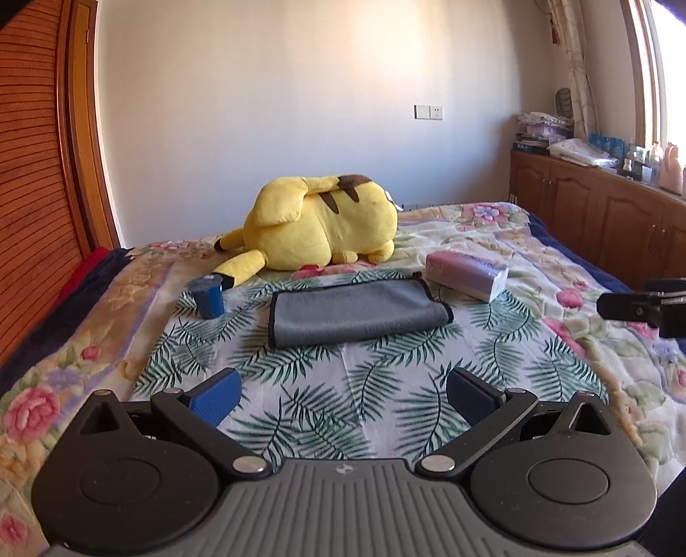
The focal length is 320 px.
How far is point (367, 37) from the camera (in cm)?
128.9
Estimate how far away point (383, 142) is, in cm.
159.9
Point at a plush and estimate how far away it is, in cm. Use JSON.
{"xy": [332, 219], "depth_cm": 74.3}
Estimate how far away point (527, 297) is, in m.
0.60
